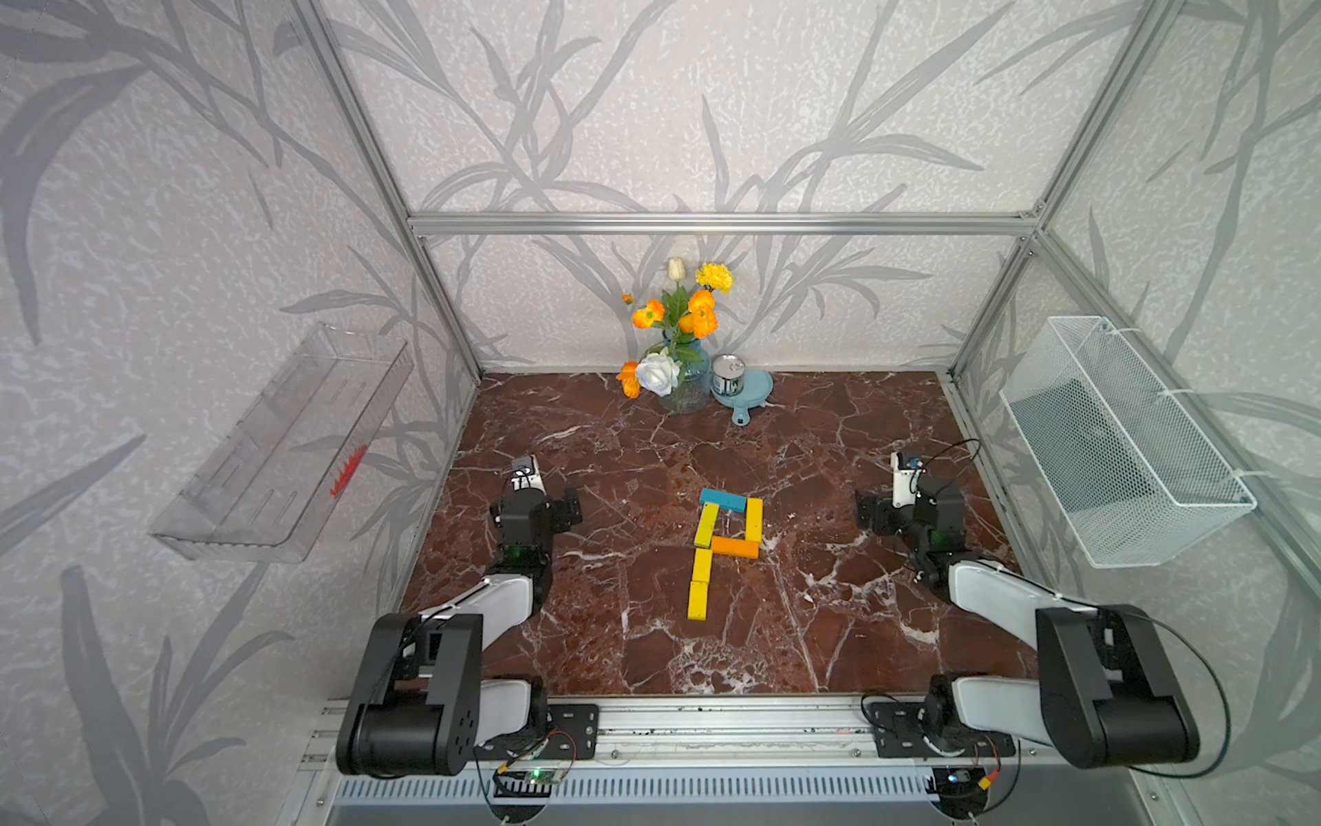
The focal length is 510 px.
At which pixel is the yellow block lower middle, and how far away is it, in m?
(703, 555), 0.921 m
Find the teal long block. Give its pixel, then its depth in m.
(729, 501), 0.993 m
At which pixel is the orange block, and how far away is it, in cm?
(722, 545), 93.8 cm
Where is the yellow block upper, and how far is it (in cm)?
(706, 526), 95.9 cm
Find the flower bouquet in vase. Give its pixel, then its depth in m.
(677, 369), 0.849 m
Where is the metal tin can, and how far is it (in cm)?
(729, 369), 116.2 cm
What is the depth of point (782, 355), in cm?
124.4
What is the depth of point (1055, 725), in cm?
45.3
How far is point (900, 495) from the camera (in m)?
0.822
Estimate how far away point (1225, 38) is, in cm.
65.2
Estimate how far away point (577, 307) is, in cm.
113.9
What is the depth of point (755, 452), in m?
1.086
